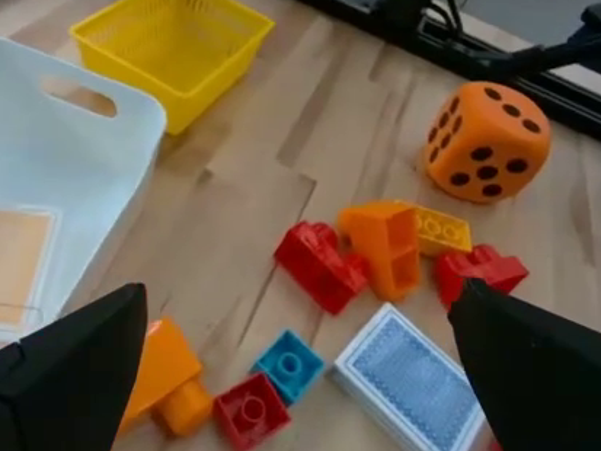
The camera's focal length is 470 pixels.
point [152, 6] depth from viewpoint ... 422 millimeters
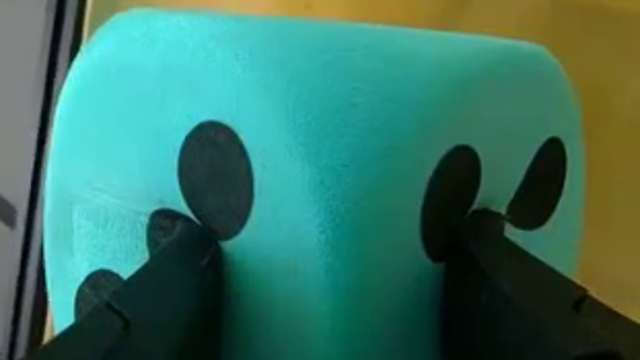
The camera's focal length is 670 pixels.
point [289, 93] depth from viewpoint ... 85 millimeters
